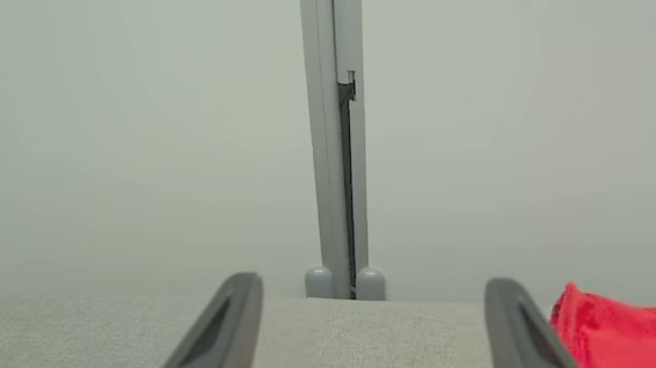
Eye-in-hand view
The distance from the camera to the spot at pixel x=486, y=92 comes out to 65.4 cm.
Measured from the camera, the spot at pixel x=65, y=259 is 85.5 cm away.
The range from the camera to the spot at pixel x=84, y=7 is 72.7 cm.
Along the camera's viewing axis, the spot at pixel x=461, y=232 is 71.3 cm out.
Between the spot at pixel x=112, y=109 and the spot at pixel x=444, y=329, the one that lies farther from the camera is the spot at pixel x=112, y=109.
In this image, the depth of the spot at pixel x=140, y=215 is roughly 80.2 cm.
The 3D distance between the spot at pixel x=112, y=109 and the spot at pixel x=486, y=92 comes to 46.4 cm.
